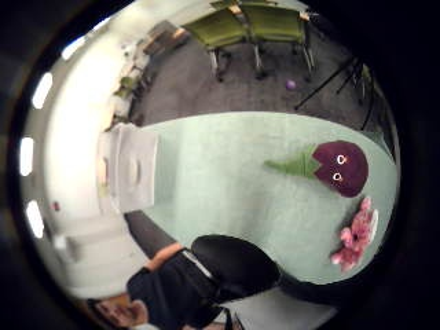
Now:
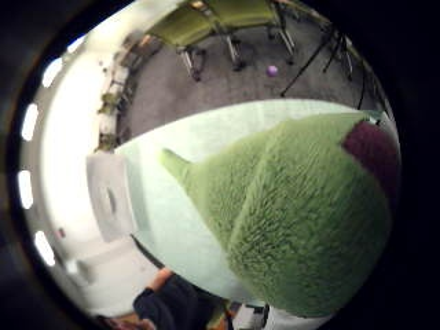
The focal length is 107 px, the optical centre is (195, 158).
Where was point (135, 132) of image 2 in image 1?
[149, 120]
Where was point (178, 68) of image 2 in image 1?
[202, 65]
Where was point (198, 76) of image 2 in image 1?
[221, 77]
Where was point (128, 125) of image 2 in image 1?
[142, 112]
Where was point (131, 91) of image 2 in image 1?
[150, 79]
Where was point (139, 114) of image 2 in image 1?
[156, 103]
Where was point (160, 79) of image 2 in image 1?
[182, 72]
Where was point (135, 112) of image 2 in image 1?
[151, 100]
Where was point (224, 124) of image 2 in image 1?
[263, 119]
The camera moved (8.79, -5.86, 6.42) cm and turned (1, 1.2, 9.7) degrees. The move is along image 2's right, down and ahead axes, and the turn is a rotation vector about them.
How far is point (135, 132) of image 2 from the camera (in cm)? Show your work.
In image 1: (149, 120)
Lens distortion: too large to triangulate
Depth ≈ 178.9 cm
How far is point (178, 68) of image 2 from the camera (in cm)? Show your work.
In image 1: (202, 65)
Lens distortion: too large to triangulate
Depth ≈ 121.7 cm
